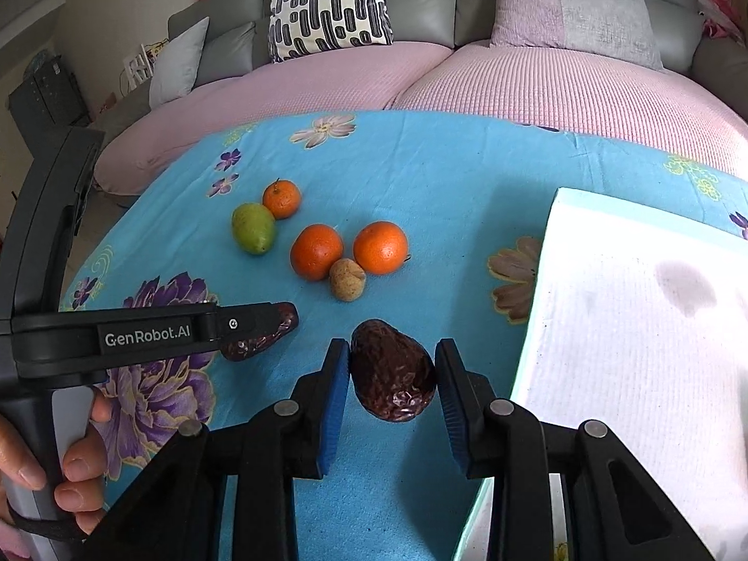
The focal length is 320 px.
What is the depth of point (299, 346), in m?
0.19
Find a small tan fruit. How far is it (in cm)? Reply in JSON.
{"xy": [345, 273], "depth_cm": 19.4}
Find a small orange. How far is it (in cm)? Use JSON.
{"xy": [380, 247], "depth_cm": 19.9}
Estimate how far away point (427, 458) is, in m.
0.13
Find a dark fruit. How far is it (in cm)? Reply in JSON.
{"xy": [391, 369], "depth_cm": 10.8}
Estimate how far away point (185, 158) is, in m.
0.42
